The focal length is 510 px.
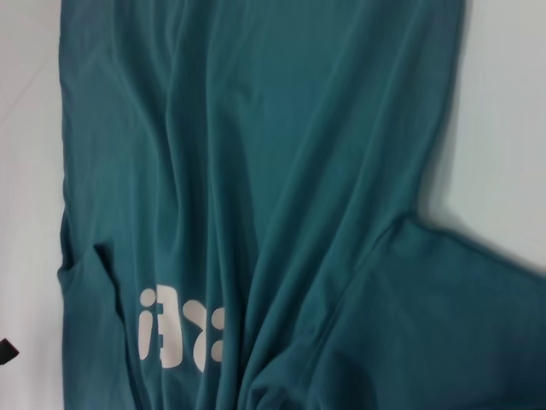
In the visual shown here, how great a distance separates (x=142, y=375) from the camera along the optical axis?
1.286ft

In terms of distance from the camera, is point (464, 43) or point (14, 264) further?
point (14, 264)

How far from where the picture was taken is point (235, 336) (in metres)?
0.30

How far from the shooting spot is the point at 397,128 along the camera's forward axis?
0.23m

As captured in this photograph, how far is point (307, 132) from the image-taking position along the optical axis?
0.28 metres

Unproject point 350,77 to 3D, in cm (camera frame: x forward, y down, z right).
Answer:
(26.1, -6.5, 3.6)

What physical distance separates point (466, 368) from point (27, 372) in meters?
0.57

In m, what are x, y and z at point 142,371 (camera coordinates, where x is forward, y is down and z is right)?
(0.392, 0.124, -0.102)

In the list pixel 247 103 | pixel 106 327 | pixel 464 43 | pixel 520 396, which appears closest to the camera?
pixel 520 396

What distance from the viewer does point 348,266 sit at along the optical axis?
0.25m

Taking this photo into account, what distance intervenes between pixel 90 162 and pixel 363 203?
0.35 meters

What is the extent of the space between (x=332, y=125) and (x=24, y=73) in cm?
61.1

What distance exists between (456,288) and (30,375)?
0.57 m

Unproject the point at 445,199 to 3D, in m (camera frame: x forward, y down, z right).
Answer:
(0.218, -0.003, 0.070)

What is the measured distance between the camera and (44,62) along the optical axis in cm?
65.6

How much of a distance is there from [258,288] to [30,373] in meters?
0.45

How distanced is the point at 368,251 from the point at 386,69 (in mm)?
86

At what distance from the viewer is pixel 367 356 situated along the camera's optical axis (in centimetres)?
23.8

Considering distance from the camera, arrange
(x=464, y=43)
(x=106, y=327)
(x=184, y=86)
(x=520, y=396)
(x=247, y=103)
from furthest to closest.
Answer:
(x=106, y=327), (x=184, y=86), (x=247, y=103), (x=464, y=43), (x=520, y=396)

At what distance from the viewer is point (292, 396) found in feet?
0.88

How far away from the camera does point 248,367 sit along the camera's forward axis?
0.957ft

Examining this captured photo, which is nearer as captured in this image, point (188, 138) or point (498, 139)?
point (498, 139)

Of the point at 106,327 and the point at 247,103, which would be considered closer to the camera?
the point at 247,103
